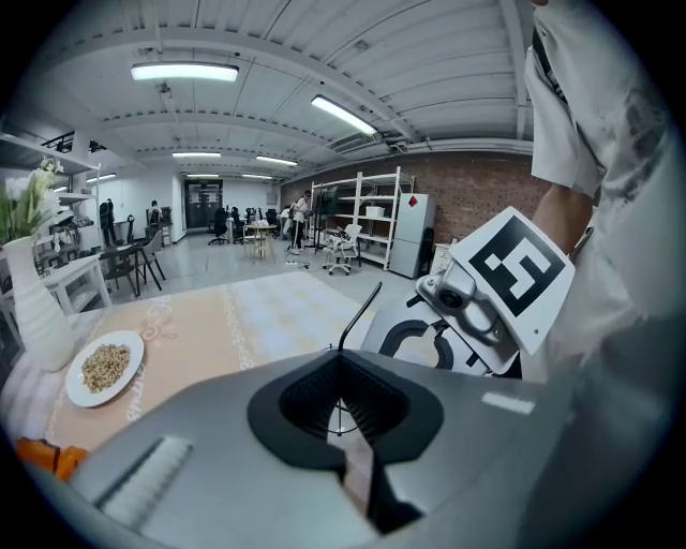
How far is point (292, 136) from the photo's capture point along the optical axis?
9.776 feet

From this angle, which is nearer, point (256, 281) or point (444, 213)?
point (256, 281)

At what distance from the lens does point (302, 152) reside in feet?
13.26

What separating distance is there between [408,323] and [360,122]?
3.14 meters

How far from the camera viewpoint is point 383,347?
0.13 meters

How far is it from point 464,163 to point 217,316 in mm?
3867

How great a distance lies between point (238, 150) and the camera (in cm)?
360.4

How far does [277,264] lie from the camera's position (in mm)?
3086

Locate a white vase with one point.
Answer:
(32, 306)

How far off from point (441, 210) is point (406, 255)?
116.8 centimetres

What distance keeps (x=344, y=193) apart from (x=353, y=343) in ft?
14.69

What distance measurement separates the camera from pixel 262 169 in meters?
4.89

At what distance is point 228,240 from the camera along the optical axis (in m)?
4.37

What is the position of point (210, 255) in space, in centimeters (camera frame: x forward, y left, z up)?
(320.2, 297.2, 33.4)

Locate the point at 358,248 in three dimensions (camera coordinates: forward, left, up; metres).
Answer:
(3.234, -0.427, 0.445)

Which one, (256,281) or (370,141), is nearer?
(256,281)

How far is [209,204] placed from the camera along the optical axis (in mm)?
4615
